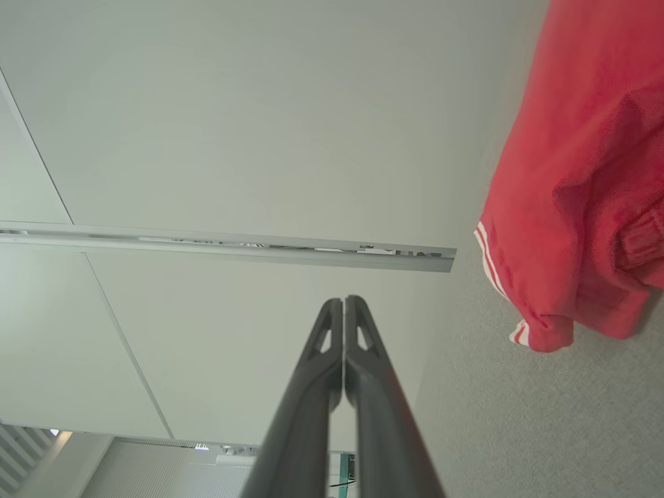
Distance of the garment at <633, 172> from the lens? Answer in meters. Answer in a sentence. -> The garment at <633, 172> lies at roughly 0.160 meters from the camera.
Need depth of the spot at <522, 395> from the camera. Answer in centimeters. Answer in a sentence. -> The camera is separated from the spot at <522, 395> by 26.1 centimeters.
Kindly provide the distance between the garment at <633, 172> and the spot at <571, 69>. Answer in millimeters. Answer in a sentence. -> The real-world distance between the garment at <633, 172> and the spot at <571, 69> is approximately 67 millimeters.
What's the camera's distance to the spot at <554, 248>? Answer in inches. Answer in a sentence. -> In this image, the depth of the spot at <554, 248> is roughly 7.2 inches.
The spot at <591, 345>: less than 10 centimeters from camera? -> No
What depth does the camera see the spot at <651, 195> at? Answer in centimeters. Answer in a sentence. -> In camera coordinates, the spot at <651, 195> has a depth of 15.4 centimeters.
